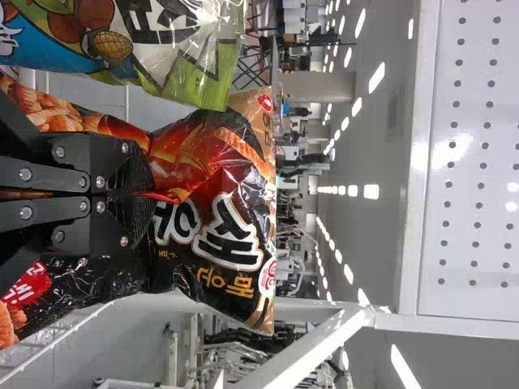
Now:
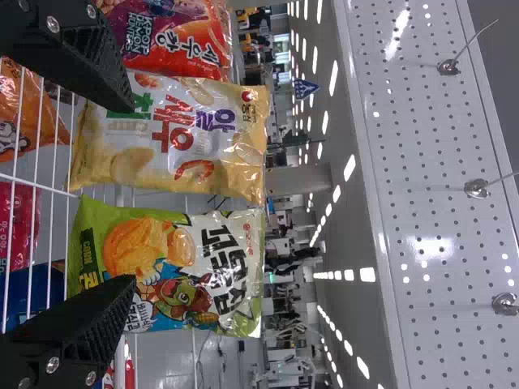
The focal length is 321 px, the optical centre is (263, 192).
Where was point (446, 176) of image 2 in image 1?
out of view
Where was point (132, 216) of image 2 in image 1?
out of view
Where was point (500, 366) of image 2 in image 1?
out of view
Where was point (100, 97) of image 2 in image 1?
moved
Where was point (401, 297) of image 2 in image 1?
[442, 90]
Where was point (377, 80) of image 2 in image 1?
out of view
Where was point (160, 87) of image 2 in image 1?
out of view
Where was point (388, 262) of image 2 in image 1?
[434, 34]
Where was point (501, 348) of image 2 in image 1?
out of view
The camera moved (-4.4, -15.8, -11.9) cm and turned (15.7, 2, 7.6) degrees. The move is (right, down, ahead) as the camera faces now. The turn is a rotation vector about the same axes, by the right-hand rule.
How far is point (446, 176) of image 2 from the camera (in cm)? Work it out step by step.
In image 1: out of view, so can't triangulate
Estimated depth: about 42.4 cm
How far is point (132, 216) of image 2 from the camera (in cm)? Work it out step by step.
In image 1: out of view, so can't triangulate
Estimated depth: about 35.9 cm
